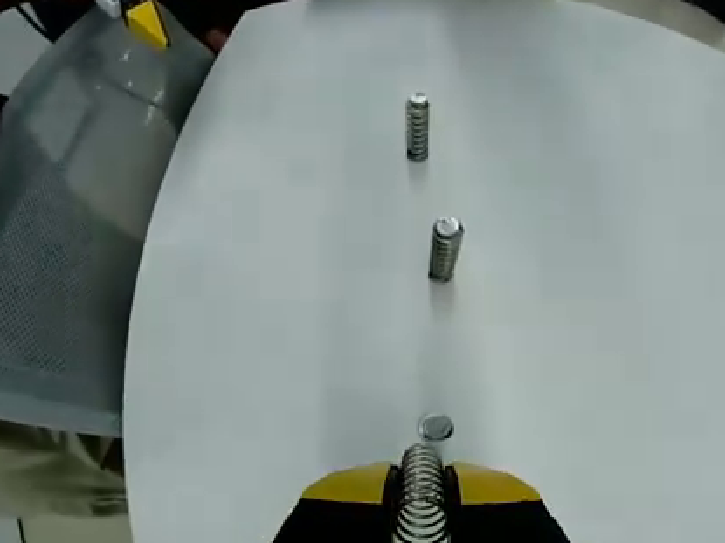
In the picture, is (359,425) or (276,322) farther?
(276,322)

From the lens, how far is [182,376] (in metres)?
0.224

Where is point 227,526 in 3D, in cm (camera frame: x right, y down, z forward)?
(-9.1, 15.4, 18.0)

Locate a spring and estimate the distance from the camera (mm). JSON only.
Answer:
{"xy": [421, 496], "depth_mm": 103}

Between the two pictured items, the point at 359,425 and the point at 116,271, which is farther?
the point at 116,271

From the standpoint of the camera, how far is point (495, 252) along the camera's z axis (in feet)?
0.759

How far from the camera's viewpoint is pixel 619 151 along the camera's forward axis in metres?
0.258

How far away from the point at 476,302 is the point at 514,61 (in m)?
0.274

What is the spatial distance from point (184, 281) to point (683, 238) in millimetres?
395

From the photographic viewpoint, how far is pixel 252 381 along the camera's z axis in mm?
216

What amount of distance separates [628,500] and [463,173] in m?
0.255

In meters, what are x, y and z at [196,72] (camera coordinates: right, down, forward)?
(-0.211, -0.246, 0.376)

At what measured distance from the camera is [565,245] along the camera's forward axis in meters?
0.227

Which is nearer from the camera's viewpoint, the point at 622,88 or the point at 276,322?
the point at 276,322

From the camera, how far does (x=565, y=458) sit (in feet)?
0.563

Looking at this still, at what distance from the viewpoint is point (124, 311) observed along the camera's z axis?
277 mm

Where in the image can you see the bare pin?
(437, 428)

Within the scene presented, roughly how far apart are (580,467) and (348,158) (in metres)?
0.270

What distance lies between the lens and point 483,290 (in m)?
0.221
